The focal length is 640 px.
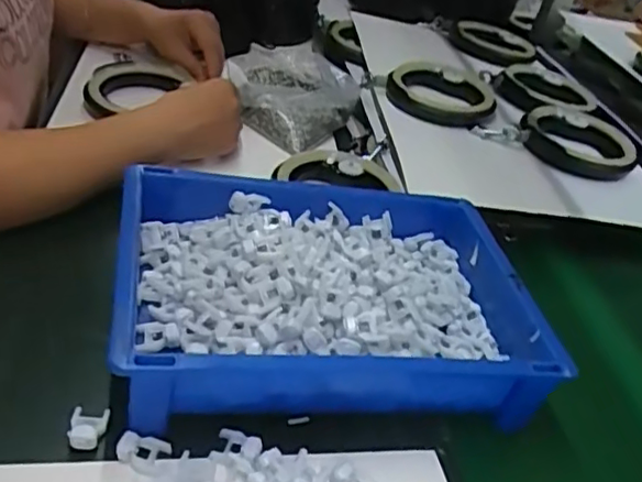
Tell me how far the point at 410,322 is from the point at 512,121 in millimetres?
365

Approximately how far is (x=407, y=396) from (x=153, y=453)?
166 mm

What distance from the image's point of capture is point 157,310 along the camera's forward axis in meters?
0.448

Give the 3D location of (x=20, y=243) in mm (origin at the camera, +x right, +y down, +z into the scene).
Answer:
(-251, 2, 527)

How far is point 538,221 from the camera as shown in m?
0.662

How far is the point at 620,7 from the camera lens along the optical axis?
1287 mm

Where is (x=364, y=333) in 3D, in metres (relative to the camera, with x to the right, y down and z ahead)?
(0.029, 0.063, 0.434)

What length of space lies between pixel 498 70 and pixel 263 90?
1.100 ft

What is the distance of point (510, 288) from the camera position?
49.4 cm

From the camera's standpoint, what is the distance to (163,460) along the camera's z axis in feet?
1.254

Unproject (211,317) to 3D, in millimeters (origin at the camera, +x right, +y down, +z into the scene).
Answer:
(-74, 52, 432)

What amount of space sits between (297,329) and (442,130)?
0.382 m

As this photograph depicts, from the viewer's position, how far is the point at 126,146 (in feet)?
1.859

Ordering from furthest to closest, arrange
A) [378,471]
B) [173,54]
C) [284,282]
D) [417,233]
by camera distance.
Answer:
[173,54], [417,233], [284,282], [378,471]

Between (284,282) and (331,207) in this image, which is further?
(331,207)

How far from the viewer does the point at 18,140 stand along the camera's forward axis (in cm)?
51.4

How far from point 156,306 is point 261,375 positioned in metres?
0.112

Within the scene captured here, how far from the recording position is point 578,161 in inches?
27.36

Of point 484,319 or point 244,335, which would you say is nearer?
point 244,335

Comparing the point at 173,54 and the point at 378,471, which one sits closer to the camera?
the point at 378,471

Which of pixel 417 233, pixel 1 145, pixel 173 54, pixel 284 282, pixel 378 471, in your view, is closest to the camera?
pixel 378 471

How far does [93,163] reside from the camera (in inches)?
21.68

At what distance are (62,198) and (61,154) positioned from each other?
0.124ft
